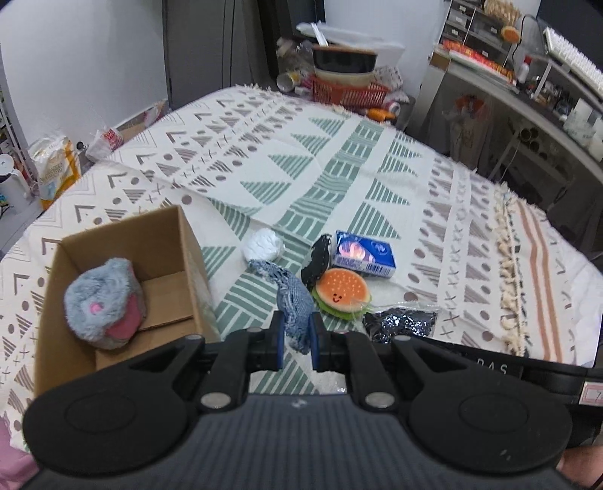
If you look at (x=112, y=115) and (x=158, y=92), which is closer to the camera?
(x=112, y=115)

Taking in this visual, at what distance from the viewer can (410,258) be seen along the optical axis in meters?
0.360

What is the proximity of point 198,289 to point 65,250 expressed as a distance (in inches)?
6.99

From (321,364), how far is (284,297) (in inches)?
2.35

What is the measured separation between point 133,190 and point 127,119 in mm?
1255

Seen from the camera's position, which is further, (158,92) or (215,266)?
(158,92)

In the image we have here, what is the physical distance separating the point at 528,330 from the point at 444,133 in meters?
0.789

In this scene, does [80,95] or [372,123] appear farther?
[80,95]

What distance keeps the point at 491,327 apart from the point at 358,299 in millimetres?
209

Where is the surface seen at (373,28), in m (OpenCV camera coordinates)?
(0.276, -0.808, 0.755)

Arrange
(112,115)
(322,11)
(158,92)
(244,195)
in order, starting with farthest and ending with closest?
(158,92) > (112,115) > (322,11) > (244,195)

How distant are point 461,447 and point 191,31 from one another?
1.665 m

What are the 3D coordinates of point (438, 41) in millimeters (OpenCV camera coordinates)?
(424, -632, 588)

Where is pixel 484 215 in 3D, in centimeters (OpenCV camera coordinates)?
(35.8, -6.8, 44.9)

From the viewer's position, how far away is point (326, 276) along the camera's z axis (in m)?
0.296

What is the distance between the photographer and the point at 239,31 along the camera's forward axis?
98.0cm

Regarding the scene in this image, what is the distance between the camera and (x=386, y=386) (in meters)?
0.064

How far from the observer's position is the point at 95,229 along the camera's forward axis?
0.770 ft

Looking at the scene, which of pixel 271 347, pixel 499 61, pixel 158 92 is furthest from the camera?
pixel 158 92

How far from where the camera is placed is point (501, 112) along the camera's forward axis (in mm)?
651

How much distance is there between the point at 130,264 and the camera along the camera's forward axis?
0.865 ft

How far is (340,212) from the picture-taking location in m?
0.385

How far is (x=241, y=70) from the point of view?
1.140 metres
